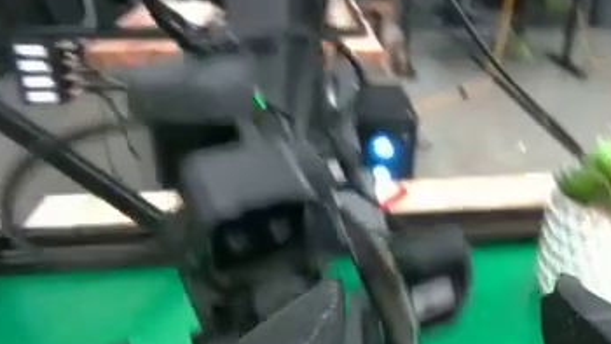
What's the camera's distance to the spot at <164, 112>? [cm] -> 27 centimeters
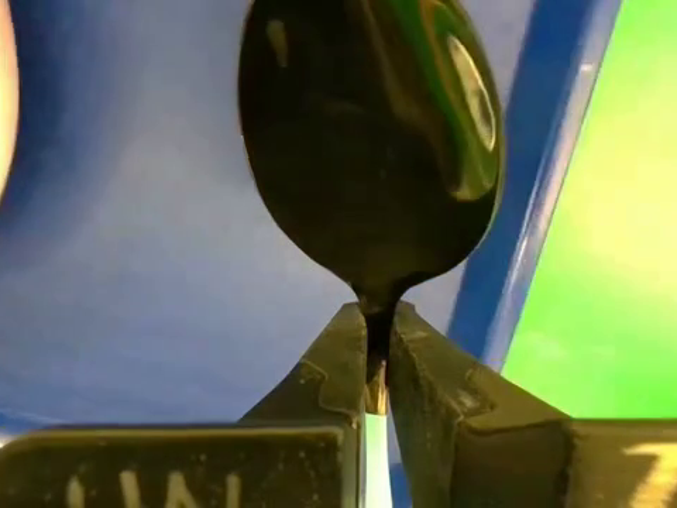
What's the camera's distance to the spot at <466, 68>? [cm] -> 9 centimeters
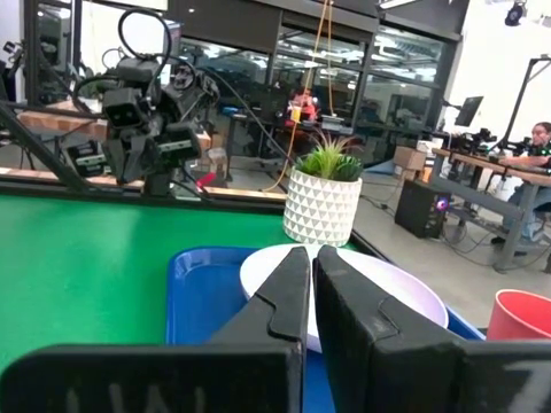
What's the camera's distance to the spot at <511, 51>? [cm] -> 439 centimeters
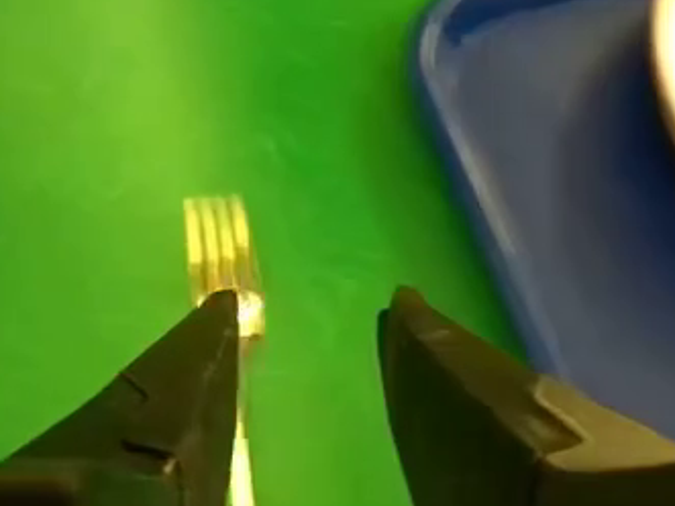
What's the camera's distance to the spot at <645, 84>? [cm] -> 30 centimeters
